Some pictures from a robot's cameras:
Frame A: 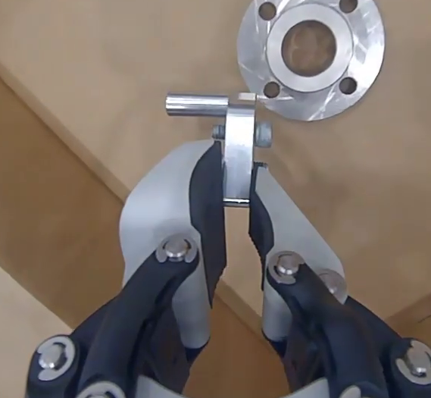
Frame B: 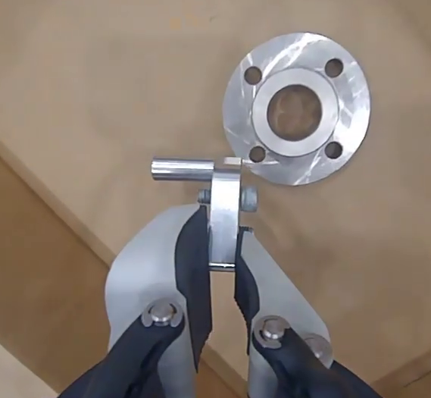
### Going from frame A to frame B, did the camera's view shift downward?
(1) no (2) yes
(1) no

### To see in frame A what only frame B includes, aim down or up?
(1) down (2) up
(2) up

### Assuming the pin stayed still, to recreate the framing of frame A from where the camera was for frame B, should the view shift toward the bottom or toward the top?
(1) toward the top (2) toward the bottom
(2) toward the bottom

